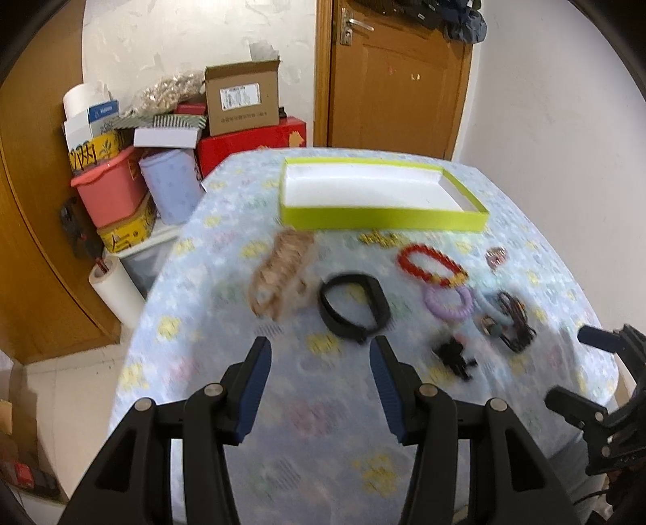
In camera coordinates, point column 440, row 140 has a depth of 1.17 m.
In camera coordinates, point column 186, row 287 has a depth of 0.22 m.
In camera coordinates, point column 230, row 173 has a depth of 0.40 m.
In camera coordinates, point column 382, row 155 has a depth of 0.47 m.
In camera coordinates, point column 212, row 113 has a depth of 0.62 m.
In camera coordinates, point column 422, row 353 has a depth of 0.18 m.
